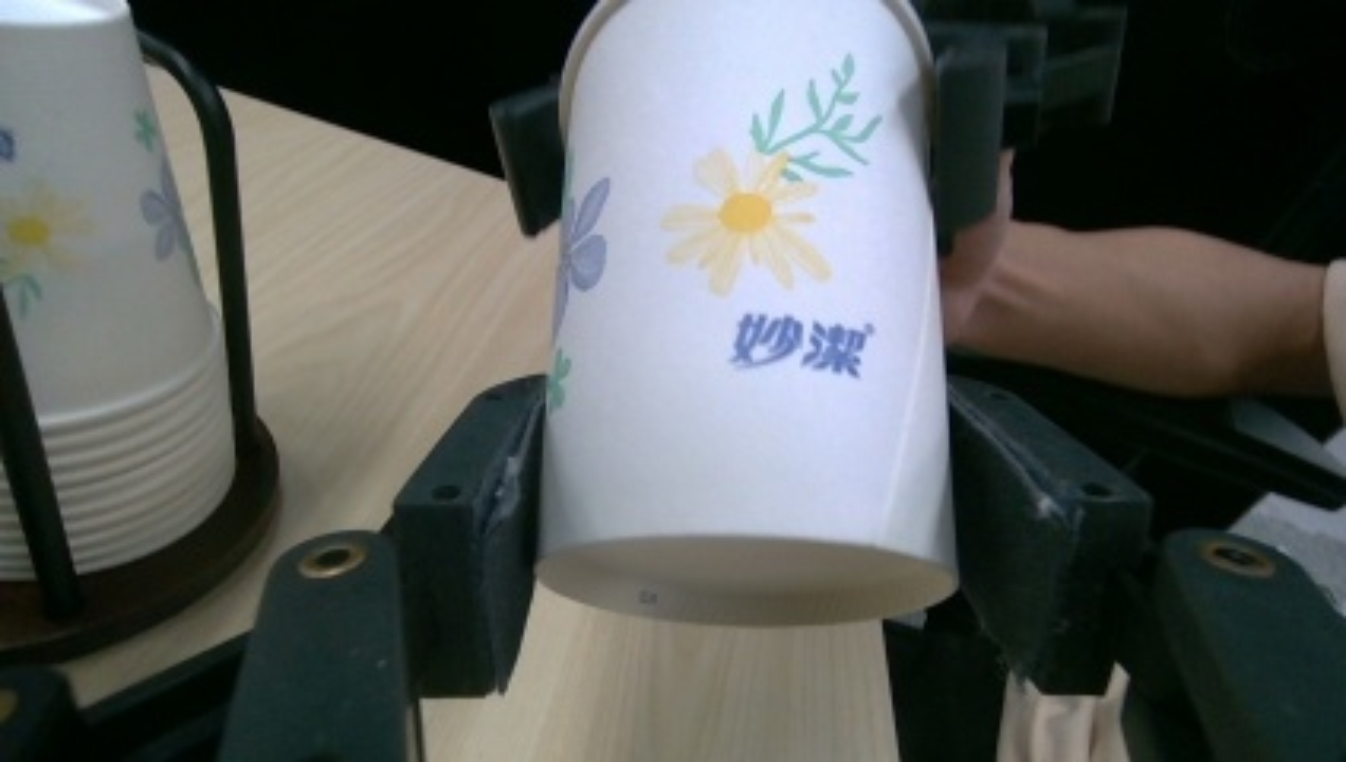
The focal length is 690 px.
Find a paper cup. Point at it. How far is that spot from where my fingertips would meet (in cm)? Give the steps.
Where the fingertips would meet: at (732, 426), depth ≈ 11.4 cm
Paper cup: at (744, 446), depth ≈ 7.1 cm
Forward = object depth - fingertip depth = 7.1 - 11.4 = -4.3 cm
Right of the fingertips ≈ -0.2 cm
Down from the fingertips ≈ -0.1 cm
Total distance = sqrt(forward^2 + right^2 + down^2) = sqrt((-4.3)^2 + (-0.2)^2 + (-0.1)^2) = 4.3 cm
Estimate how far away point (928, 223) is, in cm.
8.4
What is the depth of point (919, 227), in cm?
8.2
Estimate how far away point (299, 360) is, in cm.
28.2
